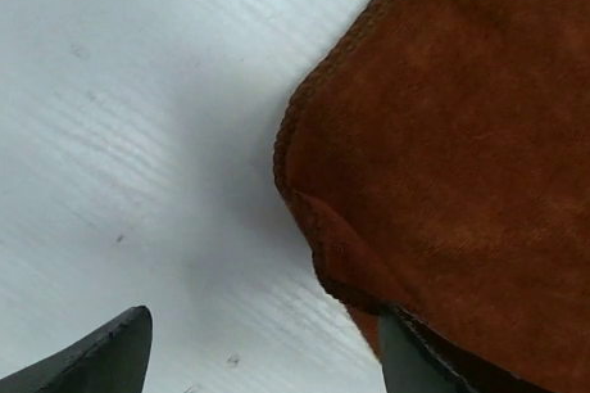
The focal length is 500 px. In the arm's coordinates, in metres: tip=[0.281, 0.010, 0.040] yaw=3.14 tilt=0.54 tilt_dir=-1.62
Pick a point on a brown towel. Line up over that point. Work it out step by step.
Brown towel: at (485, 168)
Where the gripper would land: (266, 273)
Error right in the picture ≈ 0.075 m
Error up in the picture ≈ 0.037 m
Picture right, in the arm's axes = (cos(yaw), sin(yaw)) = (cos(3.14), sin(3.14)) = (-1.000, 0.002)
Picture up, in the arm's axes = (-sin(yaw), cos(yaw)) = (-0.002, -1.000)
Move = error right × picture right + error up × picture up = 0.075 × (-1.000, 0.002) + 0.037 × (-0.002, -1.000) = (-0.075, -0.037) m
Goal = tip + move = (0.281, 0.010) + (-0.075, -0.037) = (0.206, -0.027) m
Distance to move = √((-0.075)² + (-0.037)²) = 0.084 m
Lined up to begin with (within 0.02 m)? 0.084 ≥ 0.02, so no
